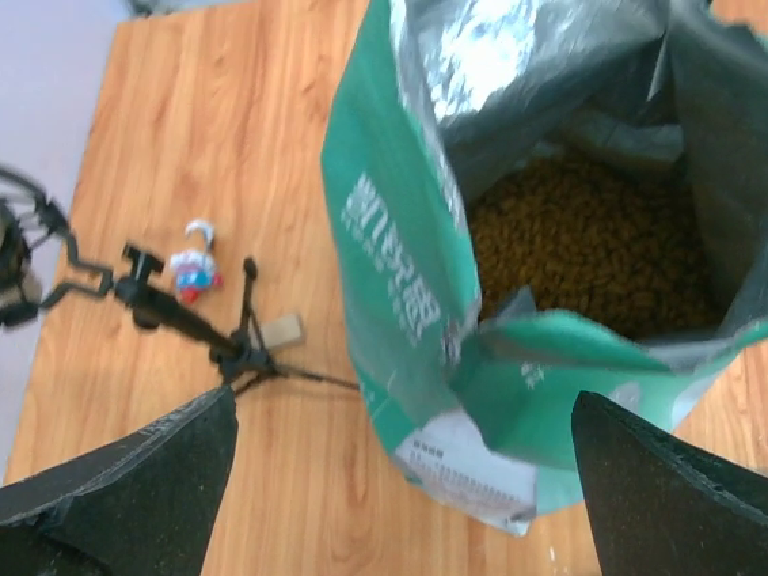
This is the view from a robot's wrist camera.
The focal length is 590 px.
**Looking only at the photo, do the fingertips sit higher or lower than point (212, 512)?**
In the photo, the fingertips appear higher than point (212, 512).

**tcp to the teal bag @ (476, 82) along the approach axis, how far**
That'd be 2.8 in.

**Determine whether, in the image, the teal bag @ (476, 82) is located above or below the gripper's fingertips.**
In the image, the teal bag @ (476, 82) is above the gripper's fingertips.

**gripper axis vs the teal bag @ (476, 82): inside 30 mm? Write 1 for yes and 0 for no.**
0

